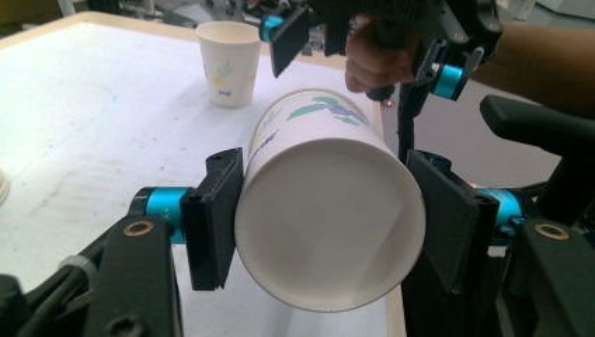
Query: What's the distance from my viewpoint to point (x=51, y=236) (centimeters)?
Result: 21 cm.
Query: distance from point (x=51, y=236) to the cup at (x=330, y=223) (centimeters)?
Result: 22 cm.
Query: What depth does the camera see the cup at (x=330, y=223) at (centimeters)?
Result: 8 cm.
Query: quick q: point (x=139, y=174) under 40 cm from the cam?
Result: Yes.
Query: Say which is more distant from the camera: point (x=47, y=218) or point (x=324, y=284).
Result: Point (x=47, y=218).
Query: I need to know if point (x=496, y=153) is closer than 100 cm to the camera.
Result: No.
Query: I need to know if point (x=574, y=49) is closer than 60 cm to the camera.
Result: Yes.
Query: How far into the scene is point (x=0, y=125), counting from the camera (centimeters)?
Result: 29 cm.
